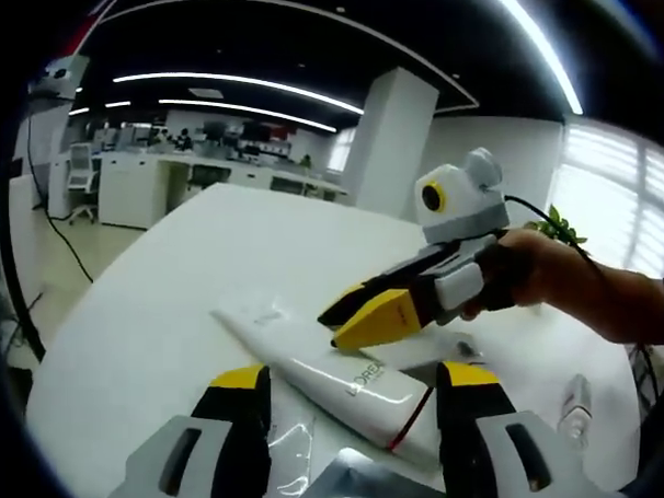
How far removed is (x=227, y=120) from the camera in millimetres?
4803

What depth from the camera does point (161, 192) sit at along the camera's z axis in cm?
191.2

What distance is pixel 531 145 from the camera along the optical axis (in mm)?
1866

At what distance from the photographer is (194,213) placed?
369 mm

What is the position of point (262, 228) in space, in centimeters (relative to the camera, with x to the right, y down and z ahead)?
(-12.1, -3.7, 39.3)

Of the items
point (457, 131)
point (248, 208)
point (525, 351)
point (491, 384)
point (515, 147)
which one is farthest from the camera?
point (457, 131)

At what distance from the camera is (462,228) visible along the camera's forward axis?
16.9 centimetres

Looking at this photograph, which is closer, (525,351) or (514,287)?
(514,287)

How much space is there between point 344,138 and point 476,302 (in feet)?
18.766

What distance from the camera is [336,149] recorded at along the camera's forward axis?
213.00 inches

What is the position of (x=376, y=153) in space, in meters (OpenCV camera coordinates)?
(0.520, -1.161, 2.624)

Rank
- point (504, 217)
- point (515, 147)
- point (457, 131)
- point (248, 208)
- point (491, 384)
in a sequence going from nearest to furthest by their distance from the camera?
1. point (491, 384)
2. point (504, 217)
3. point (248, 208)
4. point (515, 147)
5. point (457, 131)

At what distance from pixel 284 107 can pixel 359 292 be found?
6017mm

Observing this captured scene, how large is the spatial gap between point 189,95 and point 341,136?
14.155 feet

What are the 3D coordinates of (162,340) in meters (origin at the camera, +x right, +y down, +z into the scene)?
(-0.113, 0.058, 0.114)

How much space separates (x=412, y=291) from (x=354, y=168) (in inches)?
118.57

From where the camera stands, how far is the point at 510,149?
217.6 cm

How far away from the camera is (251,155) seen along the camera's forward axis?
15.135 feet

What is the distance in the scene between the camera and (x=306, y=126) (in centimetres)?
529.9

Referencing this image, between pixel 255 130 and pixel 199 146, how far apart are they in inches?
49.79

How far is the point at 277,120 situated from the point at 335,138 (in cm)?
155.5

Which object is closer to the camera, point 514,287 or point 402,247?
point 514,287
